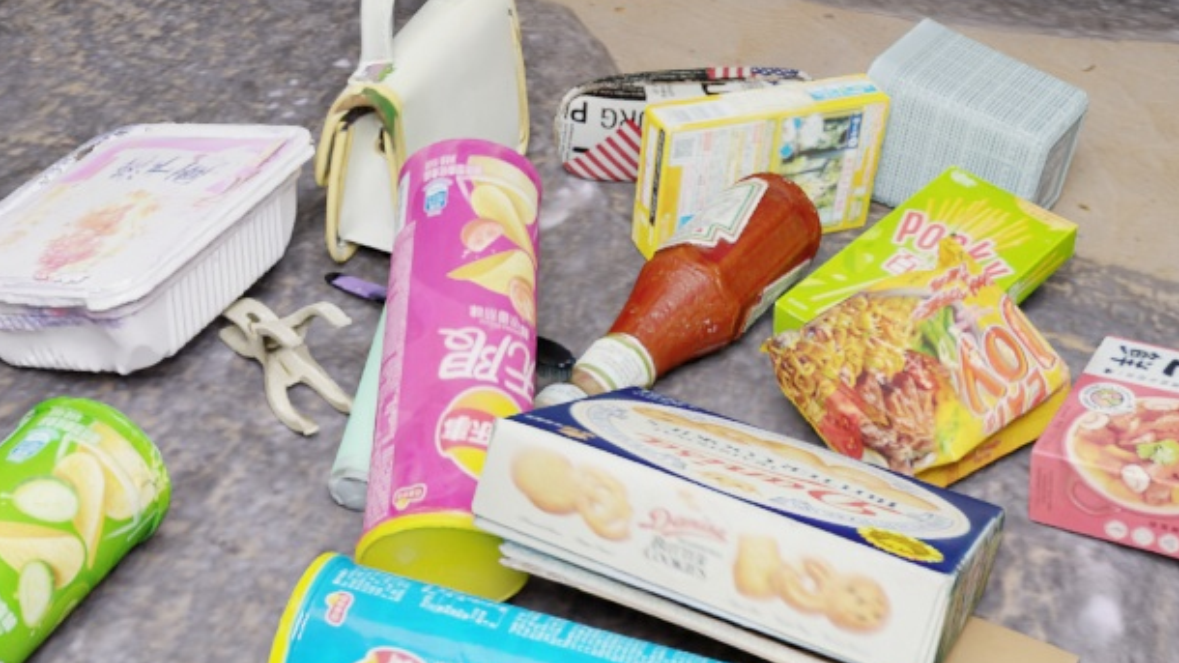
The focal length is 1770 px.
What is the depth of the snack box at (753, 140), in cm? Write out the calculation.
Opposite edges: (636, 177), (883, 144)
Actual size across the view ≈ 13.8 cm
Size in the image = √((883 - 636)² + (177 - 144)²) = 249 px
Distance from the camera = focal length × actual size / size in the image = 1770 × 13.8 / 249 = 98.1 cm
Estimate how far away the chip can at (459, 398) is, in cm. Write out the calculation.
Opposite edges: (465, 140), (438, 586)
Actual size across the view ≈ 19.6 cm
Size in the image = √((465 - 438)² + (586 - 140)²) = 447 px
Distance from the camera = focal length × actual size / size in the image = 1770 × 19.6 / 447 = 77.6 cm
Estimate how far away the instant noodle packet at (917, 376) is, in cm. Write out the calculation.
Opposite edges: (817, 435), (1025, 315)
Actual size across the view ≈ 11.4 cm
Size in the image = √((1025 - 817)² + (435 - 315)²) = 240 px
Distance from the camera = focal length × actual size / size in the image = 1770 × 11.4 / 240 = 84.1 cm
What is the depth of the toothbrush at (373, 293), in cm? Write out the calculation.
Opposite edges: (333, 272), (569, 374)
Actual size across the view ≈ 12.6 cm
Size in the image = √((569 - 333)² + (374 - 272)²) = 257 px
Distance from the camera = focal length × actual size / size in the image = 1770 × 12.6 / 257 = 86.8 cm
